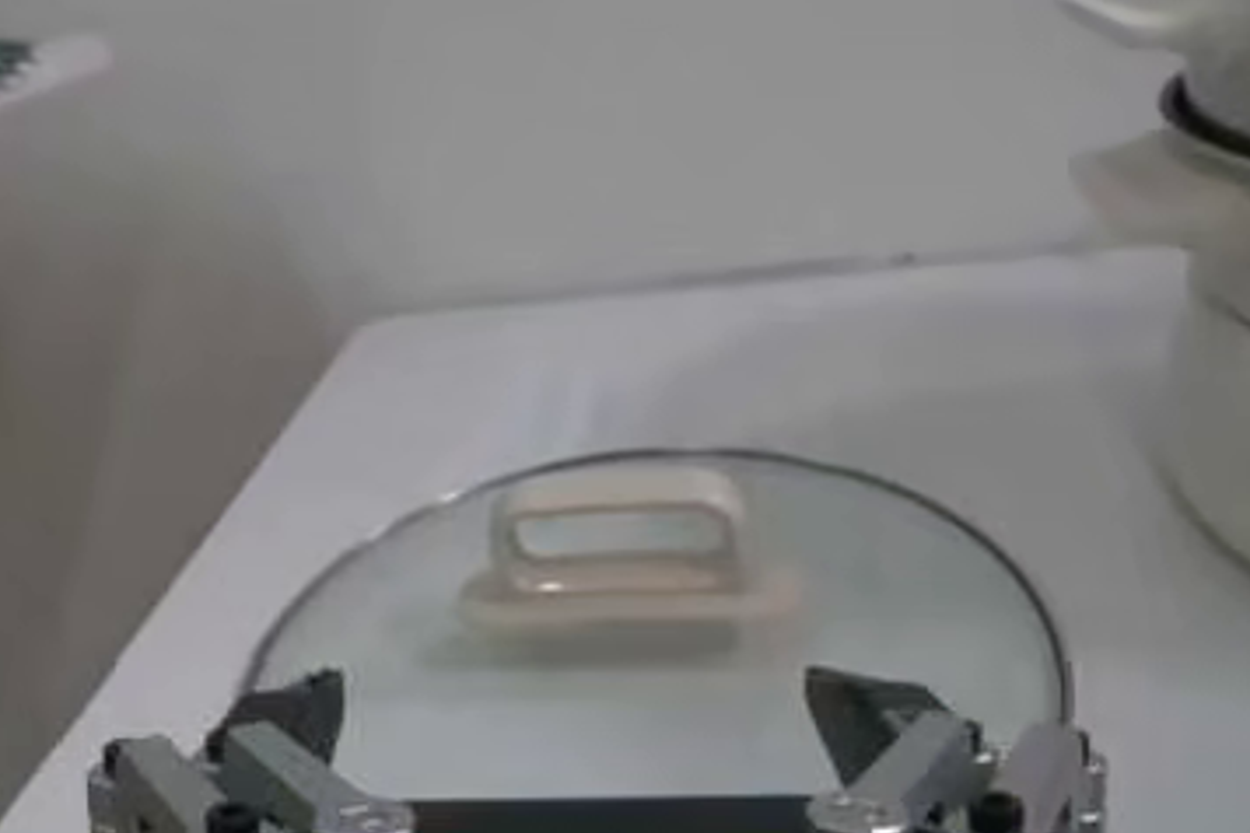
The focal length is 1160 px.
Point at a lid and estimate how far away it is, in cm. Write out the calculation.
Location: (572, 631)
Endpoints: (273, 633), (1043, 614)
Size in the image = sqrt((1043 - 273)^2 + (633 - 614)^2) = 770 px
Actual size ≈ 28.6 cm
Depth = focal length * actual size / size in the image = 1160 * 28.6 / 770 = 43.1 cm
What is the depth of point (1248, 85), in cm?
34.0
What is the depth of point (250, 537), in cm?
54.5
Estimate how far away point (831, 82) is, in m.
0.682
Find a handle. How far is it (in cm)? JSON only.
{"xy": [1195, 8], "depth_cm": 32.6}
